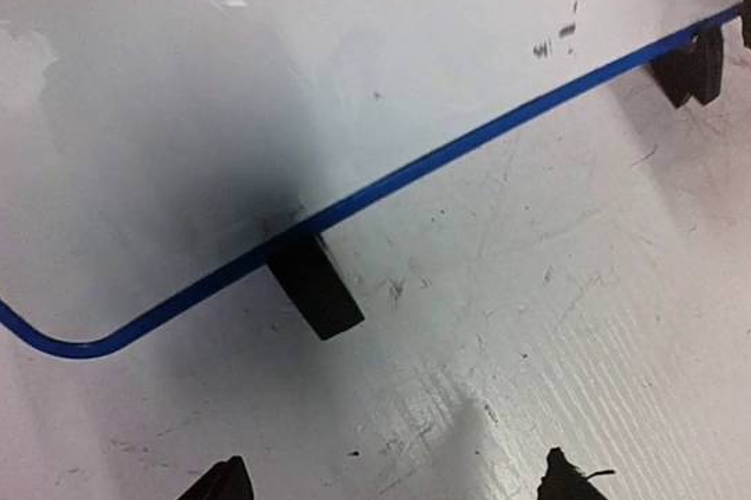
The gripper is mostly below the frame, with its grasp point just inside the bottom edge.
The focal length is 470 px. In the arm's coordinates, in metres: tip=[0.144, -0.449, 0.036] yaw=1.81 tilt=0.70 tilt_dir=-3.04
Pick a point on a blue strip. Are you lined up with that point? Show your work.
Blue strip: pixel (426, 164)
Going straight down, the gripper lands at: (384, 454)
Offset right in the image ~ 0.008 m
Offset up in the image ~ 0.078 m
Image right, in the arm's axes = (cos(yaw), sin(yaw)) = (cos(1.81), sin(1.81)) = (-0.237, 0.972)
Image up, in the arm's axes = (-sin(yaw), cos(yaw)) = (-0.972, -0.237)
Move = offset right * image right + offset up * image up = 0.008 * (-0.237, 0.972) + 0.078 * (-0.972, -0.237) = (-0.078, -0.011) m
Target = tip + move = (0.144, -0.449) + (-0.078, -0.011) = (0.066, -0.460) m
Distance to move = sqrt((-0.078)**2 + (-0.011)**2) = 0.079 m
Lined up (within 0.02 m)? 0.079 >= 0.02, so no
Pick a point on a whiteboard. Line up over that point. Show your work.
Whiteboard: pixel (185, 86)
Going straight down, the gripper lands at: (384, 454)
Offset right in the image ~ -0.044 m
Offset up in the image ~ 0.076 m
Image right, in the arm's axes = (cos(yaw), sin(yaw)) = (cos(1.81), sin(1.81)) = (-0.237, 0.972)
Image up, in the arm's axes = (-sin(yaw), cos(yaw)) = (-0.972, -0.237)
Move = offset right * image right + offset up * image up = -0.044 * (-0.237, 0.972) + 0.076 * (-0.972, -0.237) = (-0.063, -0.061) m
Target = tip + move = (0.144, -0.449) + (-0.063, -0.061) = (0.081, -0.510) m
Distance to move = sqrt((-0.063)**2 + (-0.061)**2) = 0.088 m
Lined up before the move (within 0.02 m)? 0.088 >= 0.02, so no
